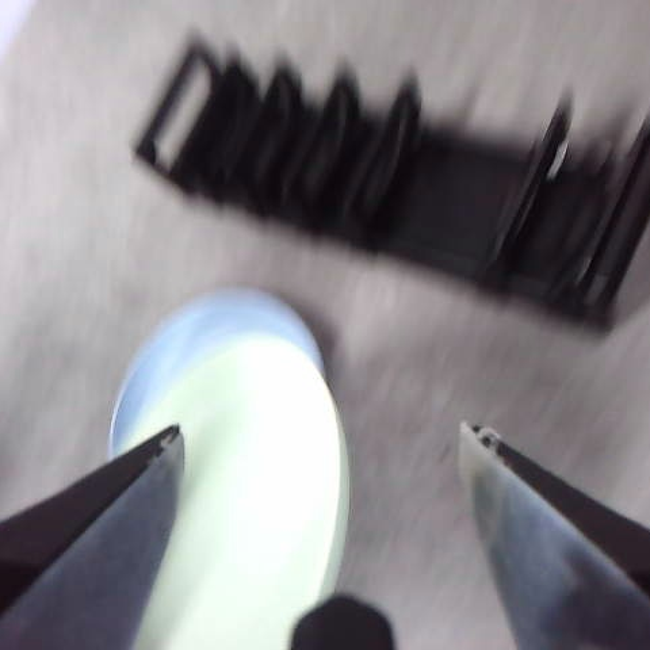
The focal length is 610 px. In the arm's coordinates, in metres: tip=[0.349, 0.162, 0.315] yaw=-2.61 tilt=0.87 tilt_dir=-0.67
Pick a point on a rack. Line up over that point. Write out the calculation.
Rack: at (434, 190)
Going straight down, the gripper lands at: (513, 546)
Error right in the picture: about -0.028 m
Error up in the picture: about 0.261 m
Picture right, in the arm's axes = (cos(yaw), sin(yaw)) = (cos(-2.61), sin(-2.61)) = (-0.862, -0.507)
Picture up, in the arm's axes = (-sin(yaw), cos(yaw)) = (0.507, -0.862)
Move = error right * picture right + error up * picture up = -0.028 * (-0.862, -0.507) + 0.261 * (0.507, -0.862) = (0.156, -0.211) m
Goal = tip + move = (0.349, 0.162) + (0.156, -0.211) = (0.505, -0.049) m
Length of the move = sqrt(0.156^2 + (-0.211)^2) = 0.262 m
Lined up already (within 0.02 m)? 0.262 >= 0.02, so no
